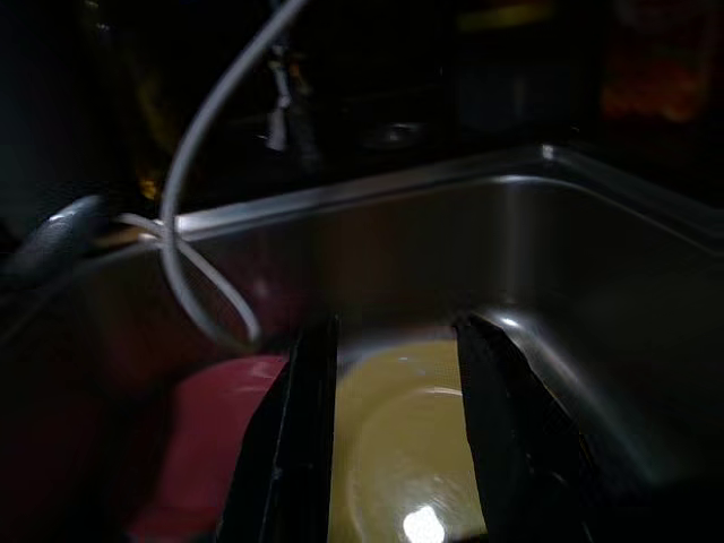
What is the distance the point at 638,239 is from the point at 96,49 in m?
0.483

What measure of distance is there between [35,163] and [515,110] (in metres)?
0.464

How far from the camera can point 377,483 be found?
328 mm

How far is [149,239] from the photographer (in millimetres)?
454

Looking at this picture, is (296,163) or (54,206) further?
(296,163)

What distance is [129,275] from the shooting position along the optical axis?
0.443 metres

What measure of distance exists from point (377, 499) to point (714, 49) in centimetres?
47.4

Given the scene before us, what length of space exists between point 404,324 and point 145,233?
0.940 feet

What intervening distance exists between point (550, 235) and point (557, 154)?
0.290 feet

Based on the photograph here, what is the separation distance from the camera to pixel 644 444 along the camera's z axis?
1.190ft

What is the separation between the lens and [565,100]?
0.485 metres

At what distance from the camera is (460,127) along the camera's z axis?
0.513m

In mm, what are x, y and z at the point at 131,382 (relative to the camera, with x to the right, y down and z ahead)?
(-232, 118, 458)

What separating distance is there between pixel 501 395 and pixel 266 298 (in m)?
0.422

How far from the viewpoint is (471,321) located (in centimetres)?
10.5

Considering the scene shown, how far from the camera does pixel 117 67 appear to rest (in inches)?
16.17

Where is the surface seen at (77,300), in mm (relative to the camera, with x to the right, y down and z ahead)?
(-258, 31, 411)

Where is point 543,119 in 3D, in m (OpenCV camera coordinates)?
(0.196, -0.158, 0.490)

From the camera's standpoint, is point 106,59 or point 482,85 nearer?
point 106,59

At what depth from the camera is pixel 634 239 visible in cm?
35.4
